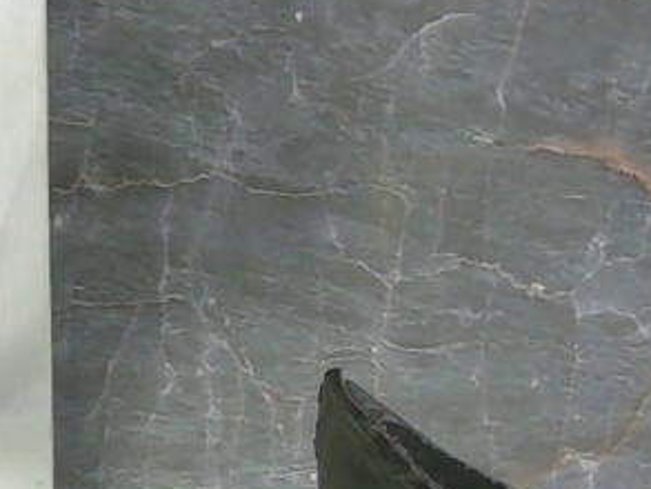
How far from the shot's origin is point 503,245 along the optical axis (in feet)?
0.66

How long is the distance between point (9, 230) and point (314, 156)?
0.204 feet

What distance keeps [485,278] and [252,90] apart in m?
0.06

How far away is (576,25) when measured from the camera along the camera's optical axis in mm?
191

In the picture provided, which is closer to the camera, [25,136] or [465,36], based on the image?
[25,136]

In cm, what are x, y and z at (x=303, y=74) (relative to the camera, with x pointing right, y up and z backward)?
(-0.5, 3.0, -17.5)

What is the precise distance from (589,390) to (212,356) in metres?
0.09

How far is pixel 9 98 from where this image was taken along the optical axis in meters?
0.13

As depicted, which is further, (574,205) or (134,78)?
(574,205)

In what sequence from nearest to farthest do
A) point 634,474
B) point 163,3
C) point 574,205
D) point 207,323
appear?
point 163,3, point 207,323, point 574,205, point 634,474

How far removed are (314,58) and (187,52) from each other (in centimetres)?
2.3

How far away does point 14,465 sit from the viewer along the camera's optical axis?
0.500 ft

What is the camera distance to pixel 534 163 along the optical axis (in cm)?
19.7

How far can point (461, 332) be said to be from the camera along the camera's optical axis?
0.20 metres

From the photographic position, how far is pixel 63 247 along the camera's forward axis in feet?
0.55

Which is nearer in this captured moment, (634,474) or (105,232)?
(105,232)

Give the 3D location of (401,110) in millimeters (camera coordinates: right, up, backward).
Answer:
(13, 25, -183)

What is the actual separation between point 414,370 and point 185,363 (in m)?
0.05

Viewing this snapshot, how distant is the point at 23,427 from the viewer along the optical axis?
151 mm

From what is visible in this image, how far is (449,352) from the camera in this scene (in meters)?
0.20

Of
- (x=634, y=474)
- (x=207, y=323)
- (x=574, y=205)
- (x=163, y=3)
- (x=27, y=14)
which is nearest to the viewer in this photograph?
(x=27, y=14)

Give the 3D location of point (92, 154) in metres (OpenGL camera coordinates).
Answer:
(-0.041, 0.016, -0.165)
